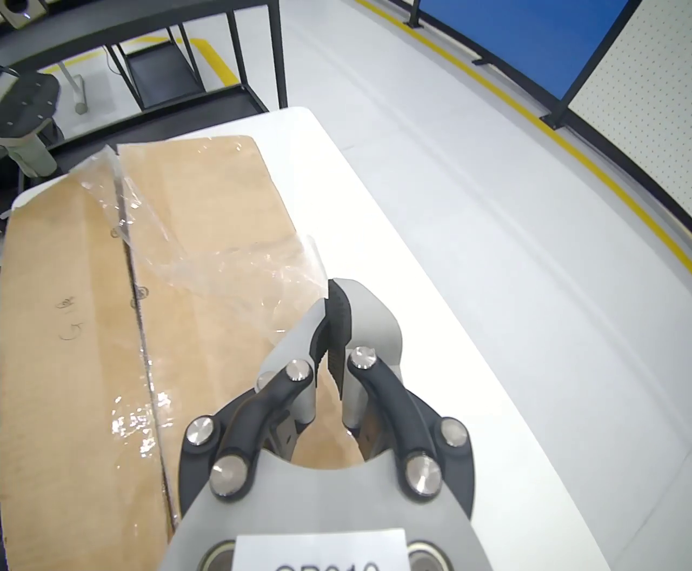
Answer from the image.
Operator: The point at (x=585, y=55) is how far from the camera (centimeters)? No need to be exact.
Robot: 131 cm
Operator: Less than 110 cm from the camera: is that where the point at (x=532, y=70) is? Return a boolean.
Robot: False
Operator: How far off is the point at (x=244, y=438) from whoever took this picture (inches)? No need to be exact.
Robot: 3 in
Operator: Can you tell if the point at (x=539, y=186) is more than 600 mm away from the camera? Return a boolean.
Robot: True
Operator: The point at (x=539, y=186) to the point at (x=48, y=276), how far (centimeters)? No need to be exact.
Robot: 185 cm
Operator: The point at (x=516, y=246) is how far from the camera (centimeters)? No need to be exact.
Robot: 119 cm
